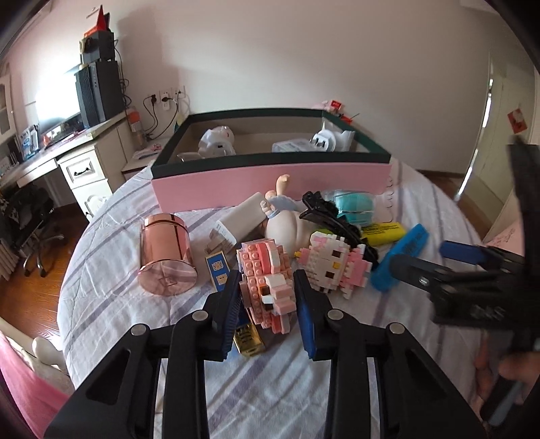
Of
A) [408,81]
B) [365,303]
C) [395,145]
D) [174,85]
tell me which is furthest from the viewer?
[395,145]

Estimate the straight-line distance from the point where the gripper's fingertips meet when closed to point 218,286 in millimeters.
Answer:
35

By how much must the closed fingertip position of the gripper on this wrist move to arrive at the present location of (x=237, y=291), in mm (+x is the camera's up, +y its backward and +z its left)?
(-1, 29, 14)

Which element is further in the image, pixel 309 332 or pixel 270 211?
pixel 270 211

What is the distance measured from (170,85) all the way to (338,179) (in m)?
1.328

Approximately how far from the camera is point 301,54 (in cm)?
101.7

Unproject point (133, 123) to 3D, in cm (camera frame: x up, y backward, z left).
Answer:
(61.7, -99.9, 82.2)

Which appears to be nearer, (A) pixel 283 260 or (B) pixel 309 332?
(B) pixel 309 332

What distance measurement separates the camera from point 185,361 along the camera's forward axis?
2.02 inches

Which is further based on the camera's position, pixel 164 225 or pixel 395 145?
pixel 395 145

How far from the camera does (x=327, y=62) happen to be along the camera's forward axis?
1068 millimetres

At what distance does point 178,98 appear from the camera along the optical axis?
1.084 m

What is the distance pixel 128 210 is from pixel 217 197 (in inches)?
4.82

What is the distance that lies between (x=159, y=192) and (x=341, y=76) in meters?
1.520

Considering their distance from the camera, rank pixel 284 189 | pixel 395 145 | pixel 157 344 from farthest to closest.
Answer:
pixel 395 145
pixel 284 189
pixel 157 344

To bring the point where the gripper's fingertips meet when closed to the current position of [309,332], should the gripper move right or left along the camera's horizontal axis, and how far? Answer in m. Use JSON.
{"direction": "right", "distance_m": 0.017}

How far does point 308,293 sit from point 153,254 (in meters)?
0.107

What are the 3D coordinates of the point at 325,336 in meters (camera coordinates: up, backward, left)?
(-0.043, -0.067, -0.023)

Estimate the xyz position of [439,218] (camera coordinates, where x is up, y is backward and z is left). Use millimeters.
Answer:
(5, -209, -238)

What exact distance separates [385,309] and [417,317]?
0.033 m

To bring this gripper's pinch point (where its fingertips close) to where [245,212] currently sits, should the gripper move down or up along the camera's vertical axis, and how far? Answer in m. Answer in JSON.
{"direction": "up", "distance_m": 0.043}

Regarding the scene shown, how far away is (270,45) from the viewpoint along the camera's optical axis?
95.4 centimetres

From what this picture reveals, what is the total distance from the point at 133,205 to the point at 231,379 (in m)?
0.231

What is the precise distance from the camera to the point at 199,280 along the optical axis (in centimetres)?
15.7

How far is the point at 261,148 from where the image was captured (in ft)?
1.124

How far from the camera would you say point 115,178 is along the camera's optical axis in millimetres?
895

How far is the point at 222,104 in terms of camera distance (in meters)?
1.179
